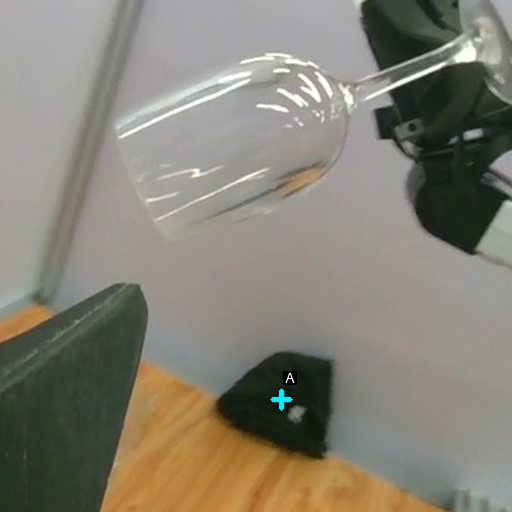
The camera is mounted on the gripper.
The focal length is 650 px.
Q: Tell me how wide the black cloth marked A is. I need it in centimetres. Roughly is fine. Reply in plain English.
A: Measured across, the black cloth marked A comes to 16 cm.
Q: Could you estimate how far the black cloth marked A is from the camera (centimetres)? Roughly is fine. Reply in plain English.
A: The estimated depth of the black cloth marked A from the camera is 92 cm.
